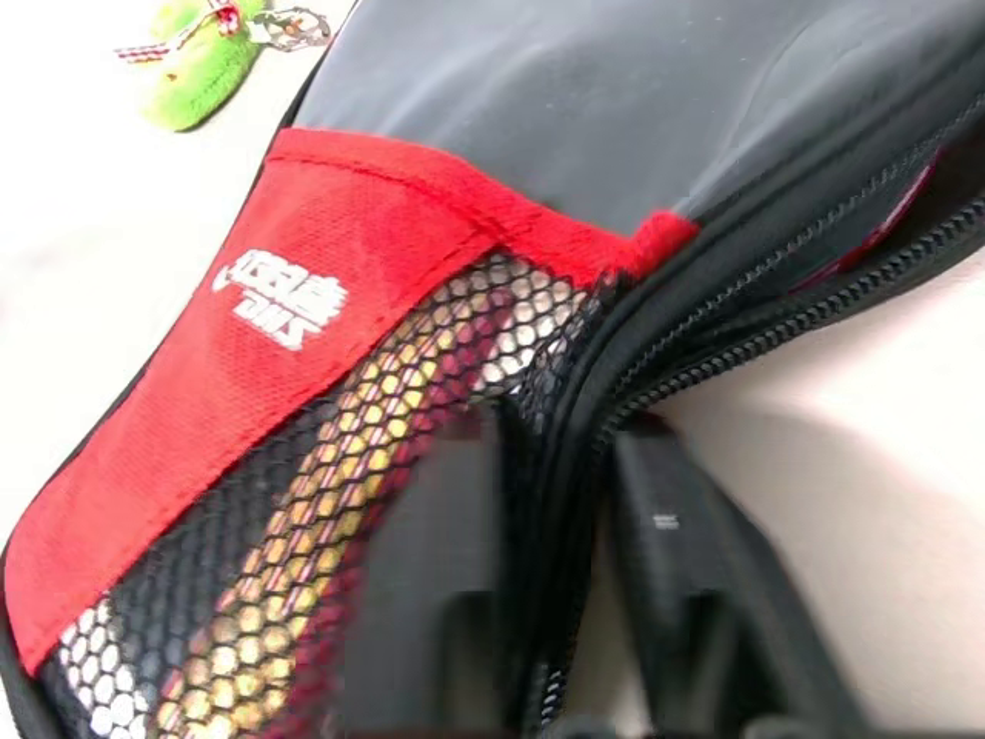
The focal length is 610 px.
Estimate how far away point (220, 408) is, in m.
0.104
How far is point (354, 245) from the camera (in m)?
0.109
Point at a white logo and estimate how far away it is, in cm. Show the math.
Position in the image: (288, 300)
Opposite edges: (256, 326), (296, 266)
Apparent span = √((296 − 256)² + (326 − 266)²) = 72 px
True span ≈ 1.3 cm
Depth = focal length × true span / apparent span = 610 × 1.3 / 72 = 11.0 cm
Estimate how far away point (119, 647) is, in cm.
9.5
